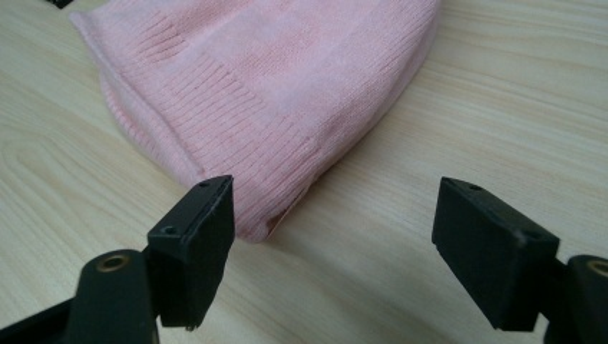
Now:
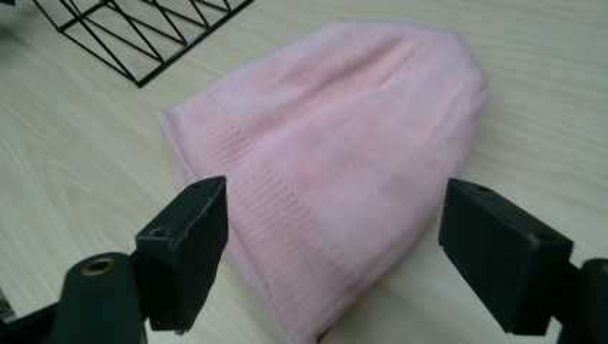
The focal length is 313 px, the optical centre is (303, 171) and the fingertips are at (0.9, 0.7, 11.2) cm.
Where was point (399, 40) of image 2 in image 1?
out of view
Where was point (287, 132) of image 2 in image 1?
[227, 16]
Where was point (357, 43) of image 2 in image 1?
out of view
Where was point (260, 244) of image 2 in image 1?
[197, 132]
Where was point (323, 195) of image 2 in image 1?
[272, 76]
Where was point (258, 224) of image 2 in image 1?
[195, 113]
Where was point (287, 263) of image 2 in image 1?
[228, 146]
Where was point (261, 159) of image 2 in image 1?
[198, 48]
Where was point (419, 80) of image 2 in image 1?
out of view
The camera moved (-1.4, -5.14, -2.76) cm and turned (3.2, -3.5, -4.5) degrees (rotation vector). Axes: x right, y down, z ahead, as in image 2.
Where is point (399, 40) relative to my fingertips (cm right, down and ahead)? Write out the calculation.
Same point in image 1: out of view, so can't triangulate
Depth by eye ~ 21.8 cm
Right of the camera = (x - centre x) * depth / focal length = (399 - 303) * 21.8 / 313 = 6.7 cm
Down from the camera = (y - centre y) * depth / focal length = (40 - 171) * 21.8 / 313 = -9.1 cm
Offset = (right, down, depth) - fingertips = (6.7, -9.1, 21.8) - (0.9, 0.7, 11.2) = (5.8, -9.8, 10.6) cm
Between the fingers? no
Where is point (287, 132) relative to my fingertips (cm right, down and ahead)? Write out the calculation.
Same point in image 1: (227, 16)
Lens distortion: small
Corrected for the turn = (227, 16) rotated by (-3.2, 3.5, 4.5) degrees = (260, 34)
Disparity in y = 34 - 132 = -98 px
Pixels from centre = 34 - 171 = -137 px
Depth = (focal length * move down - pixels from centre * move ahead) / disparity = (313 * (-5.14) - (-137) * (-2.76)) / (-98) = (-1608.82 - 378.12) / (-98) = -1986.94 / (-98) = 20.3 cm
Right of the camera = (x - centre x) * depth / focal length = (287 - 303) * 20.3 / 313 = -1.0 cm
Down from the camera = (y - centre y) * depth / focal length = (132 - 171) * 20.3 / 313 = -2.5 cm
Offset = (right, down, depth) - fingertips = (-1.0, -2.5, 20.3) - (0.9, 0.7, 11.2) = (-1.9, -3.2, 9.1) cm
Between the fingers? no
